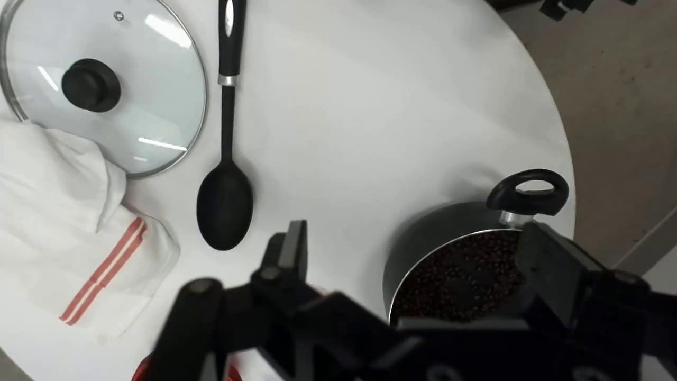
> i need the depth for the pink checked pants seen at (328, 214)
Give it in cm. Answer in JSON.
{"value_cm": null}
